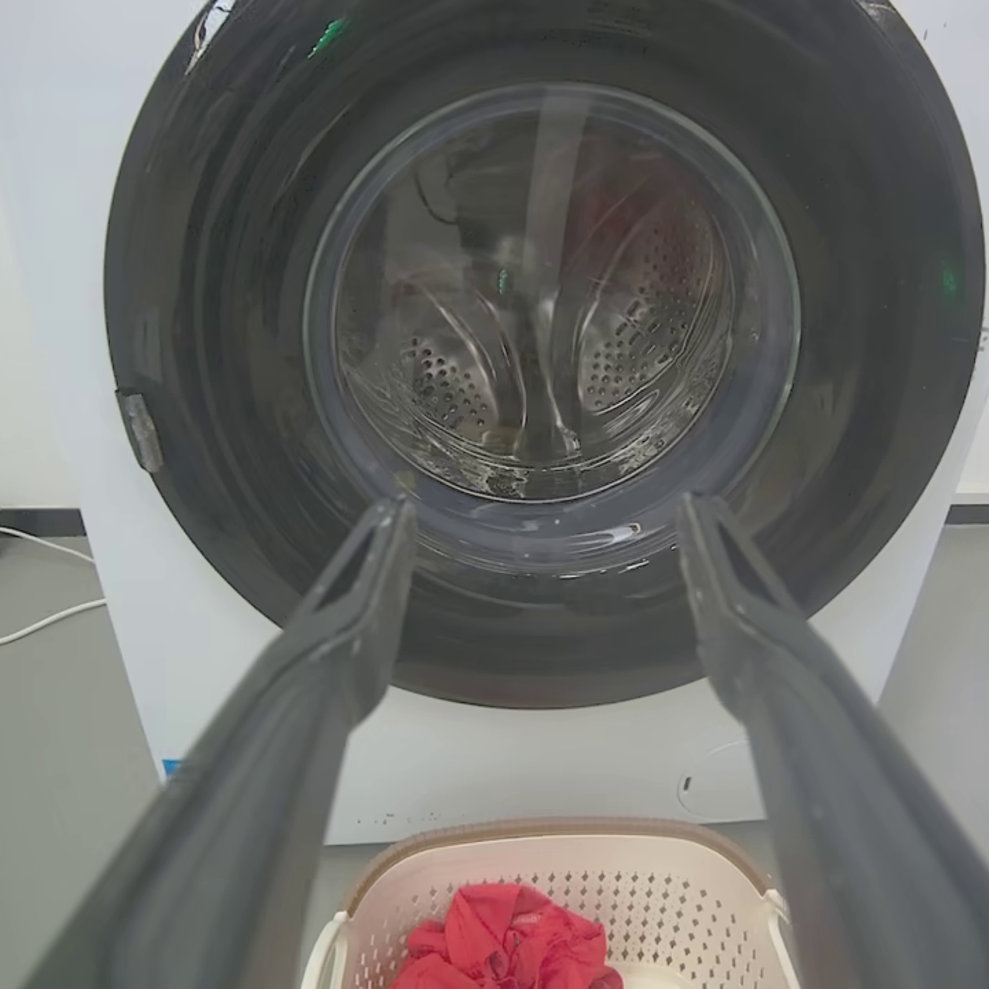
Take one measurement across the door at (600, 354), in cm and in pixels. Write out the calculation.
Actual size ≈ 49.1 cm
Endpoints: (111, 354), (973, 354)
Apparent size = 973 - 111 = 862 px
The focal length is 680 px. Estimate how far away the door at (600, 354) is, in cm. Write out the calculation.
Distance from the camera = focal length × actual size / apparent size = 680 × 49.1 / 862 = 38.7 cm
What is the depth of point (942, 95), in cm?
33.1
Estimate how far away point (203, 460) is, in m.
0.40
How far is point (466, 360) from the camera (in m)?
0.47
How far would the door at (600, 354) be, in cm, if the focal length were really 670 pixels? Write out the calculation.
Distance from the camera = focal length × actual size / apparent size = 670 × 49.1 / 862 = 38.2 cm
